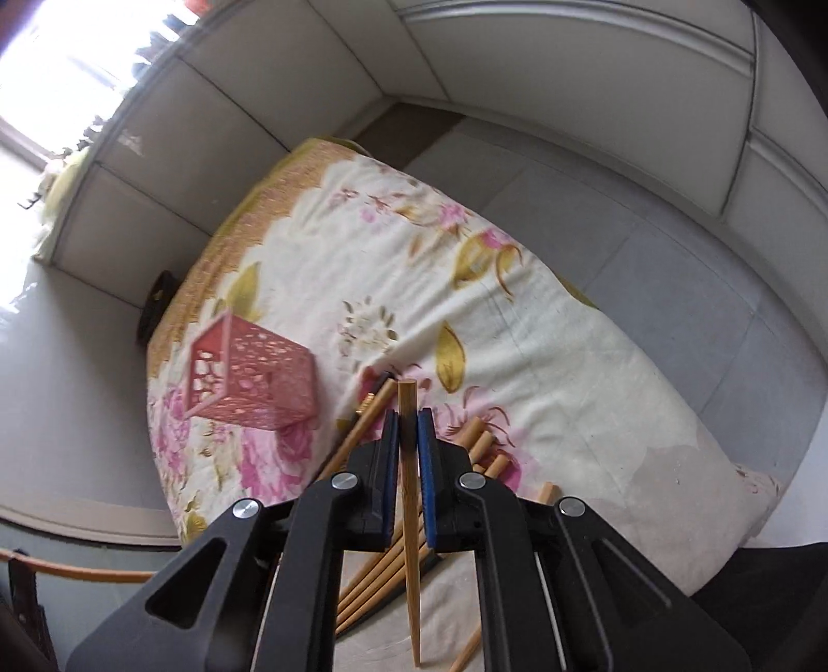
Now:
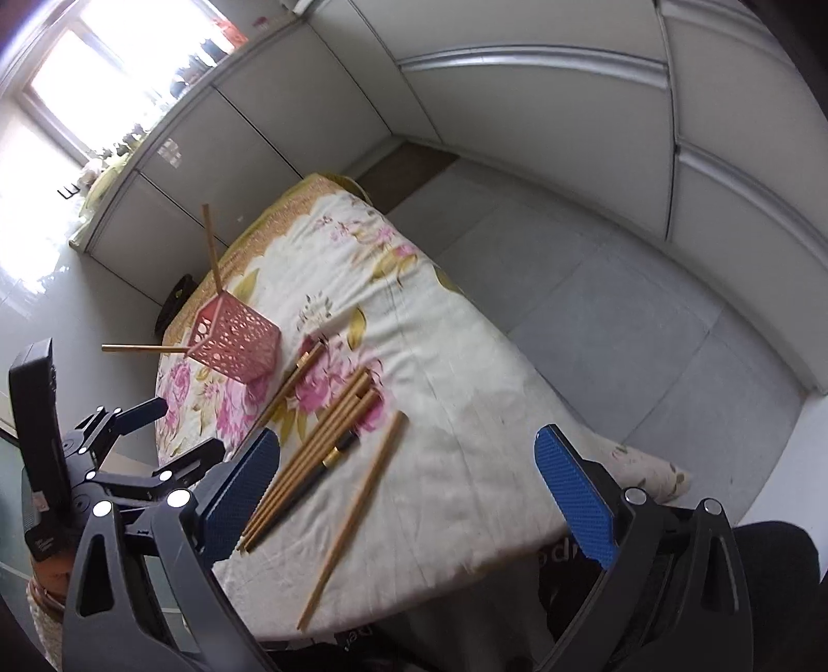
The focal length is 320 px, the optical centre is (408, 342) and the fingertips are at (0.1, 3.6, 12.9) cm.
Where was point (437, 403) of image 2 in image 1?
[599, 469]
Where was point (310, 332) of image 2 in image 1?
[370, 362]
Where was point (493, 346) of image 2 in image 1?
[660, 388]
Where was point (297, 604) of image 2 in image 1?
out of view
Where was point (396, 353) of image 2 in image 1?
[526, 399]
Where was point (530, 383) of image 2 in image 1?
[699, 432]
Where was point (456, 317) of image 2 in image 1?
[606, 346]
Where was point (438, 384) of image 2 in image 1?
[599, 444]
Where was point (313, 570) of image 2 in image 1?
[440, 662]
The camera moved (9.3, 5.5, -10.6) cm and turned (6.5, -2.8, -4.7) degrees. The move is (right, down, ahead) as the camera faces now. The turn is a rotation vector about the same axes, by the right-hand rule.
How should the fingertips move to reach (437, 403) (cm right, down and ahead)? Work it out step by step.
Same point in image 1: (599, 469)
Lens distortion: too large to triangulate
Estimated depth ≈ 24.5 cm
Right of the camera ≈ 2.3 cm
Down from the camera ≈ 4.8 cm
Offset = (right, down, depth) − fingertips = (2.3, 4.8, 24.5) − (0.1, 3.6, 12.9) = (2.2, 1.2, 11.6) cm
Between the fingers? no
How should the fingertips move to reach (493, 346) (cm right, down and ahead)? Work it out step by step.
Same point in image 1: (660, 388)
Lens distortion: too large to triangulate
Estimated depth ≈ 24.3 cm
Right of the camera ≈ 6.7 cm
Down from the camera ≈ 0.3 cm
Offset = (right, down, depth) − fingertips = (6.7, 0.3, 24.3) − (0.1, 3.6, 12.9) = (6.6, -3.3, 11.4) cm
Between the fingers? no
